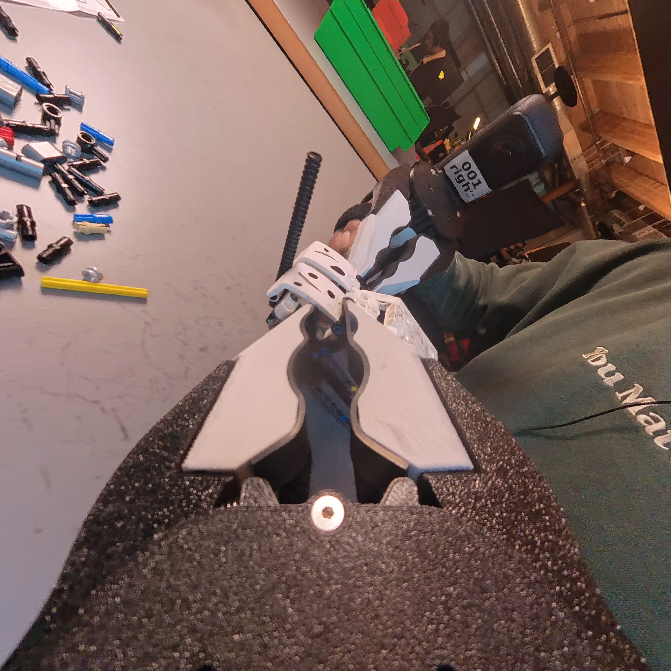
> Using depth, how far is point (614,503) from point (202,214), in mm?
352
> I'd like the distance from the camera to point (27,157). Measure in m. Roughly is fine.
0.14
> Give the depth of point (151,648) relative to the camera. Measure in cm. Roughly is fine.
4
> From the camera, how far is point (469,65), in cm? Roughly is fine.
465
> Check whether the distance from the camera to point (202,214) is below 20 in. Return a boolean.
true
